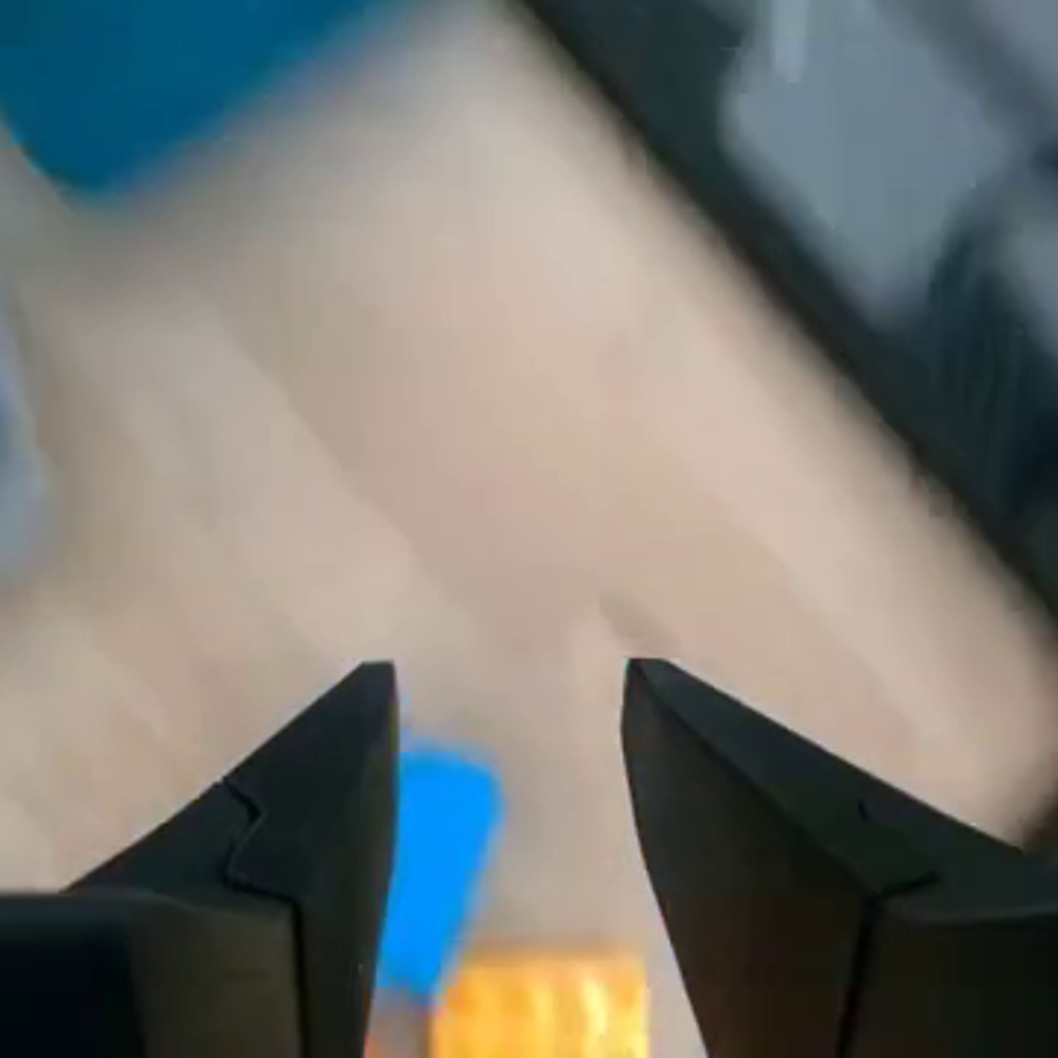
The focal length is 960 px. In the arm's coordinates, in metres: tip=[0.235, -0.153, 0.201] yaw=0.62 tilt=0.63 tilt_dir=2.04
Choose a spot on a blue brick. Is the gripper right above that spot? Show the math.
Blue brick: at (433, 853)
Going straight down, the gripper lands at: (380, 755)
Error right in the picture ≈ 0.012 m
Error up in the picture ≈ -0.027 m
Picture right, in the arm's axes = (cos(yaw), sin(yaw)) = (cos(0.62), sin(0.62)) = (0.814, 0.581)
Picture up, in the arm's axes = (-sin(yaw), cos(yaw)) = (-0.581, 0.814)
Move = error right × picture right + error up × picture up = 0.012 × (0.814, 0.581) + (-0.027) × (-0.581, 0.814) = (0.025, -0.015) m
Goal = tip + move = (0.235, -0.153) + (0.025, -0.015) = (0.260, -0.168) m
Distance to move = √(0.025² + (-0.015)²) = 0.029 m
Lined up (within 0.02 m)? 0.029 ≥ 0.02, so no
